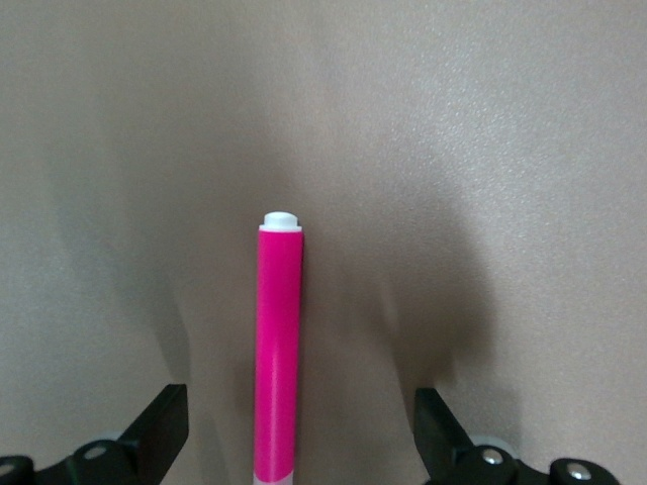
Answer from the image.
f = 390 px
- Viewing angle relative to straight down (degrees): 13°
